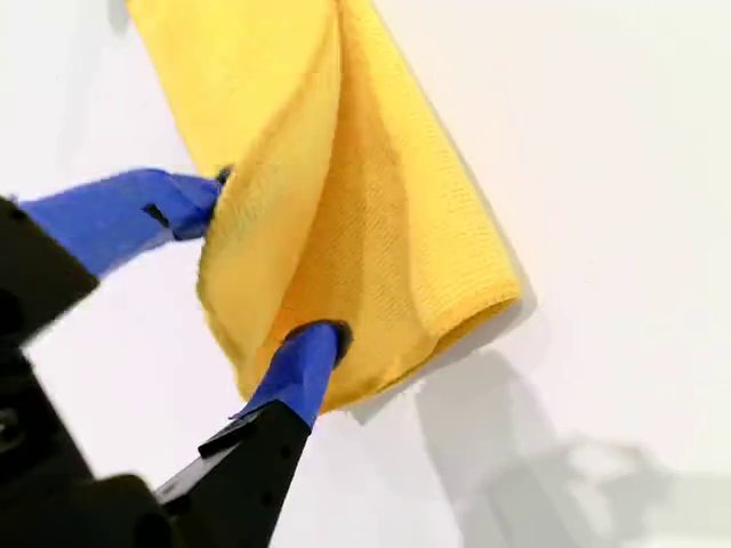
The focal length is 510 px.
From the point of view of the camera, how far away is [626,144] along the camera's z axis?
0.482 ft

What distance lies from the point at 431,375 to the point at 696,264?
0.299 feet

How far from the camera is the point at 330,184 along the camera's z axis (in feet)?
0.62

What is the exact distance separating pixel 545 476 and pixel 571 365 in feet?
0.13

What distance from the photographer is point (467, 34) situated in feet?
0.55

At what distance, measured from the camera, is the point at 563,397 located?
0.16 metres

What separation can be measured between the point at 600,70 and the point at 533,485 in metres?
0.13

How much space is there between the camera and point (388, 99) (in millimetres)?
182

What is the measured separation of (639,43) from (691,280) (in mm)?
66

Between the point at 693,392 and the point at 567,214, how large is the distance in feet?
0.20

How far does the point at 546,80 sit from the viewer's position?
0.518 ft

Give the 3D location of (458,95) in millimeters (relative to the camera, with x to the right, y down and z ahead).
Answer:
(30, -60, 175)

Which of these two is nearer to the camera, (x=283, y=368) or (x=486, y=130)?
(x=283, y=368)

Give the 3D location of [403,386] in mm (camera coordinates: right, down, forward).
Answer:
(13, 43, 195)

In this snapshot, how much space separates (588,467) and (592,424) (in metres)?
0.01

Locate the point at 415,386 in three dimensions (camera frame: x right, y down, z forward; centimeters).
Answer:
(1.7, 4.2, 19.2)

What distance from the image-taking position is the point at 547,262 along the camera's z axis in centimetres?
16.3

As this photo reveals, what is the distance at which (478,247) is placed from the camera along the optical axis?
0.540ft

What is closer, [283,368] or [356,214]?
[283,368]

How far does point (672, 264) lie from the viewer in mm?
142
